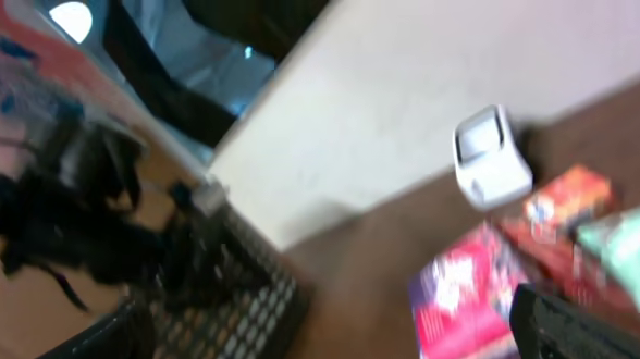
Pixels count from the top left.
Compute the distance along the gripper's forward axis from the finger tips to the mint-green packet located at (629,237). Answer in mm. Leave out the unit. 169
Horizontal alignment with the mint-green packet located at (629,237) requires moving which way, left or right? right
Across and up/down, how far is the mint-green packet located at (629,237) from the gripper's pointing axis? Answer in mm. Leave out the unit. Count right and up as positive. (243, -76)
